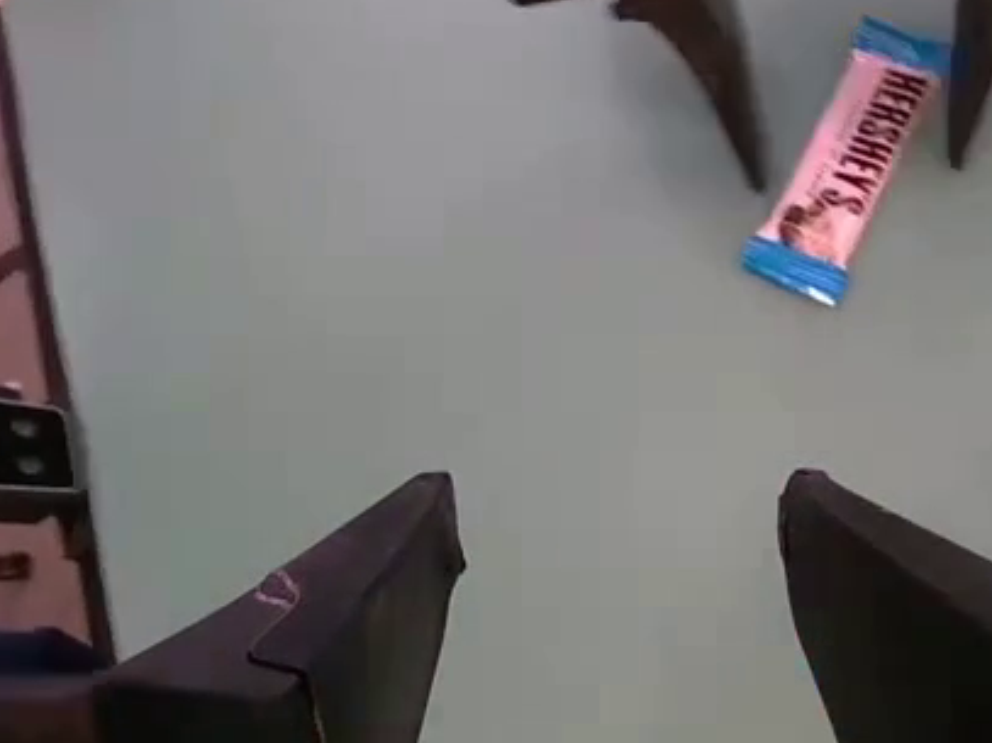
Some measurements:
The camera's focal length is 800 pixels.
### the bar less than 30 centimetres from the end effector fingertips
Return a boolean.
True

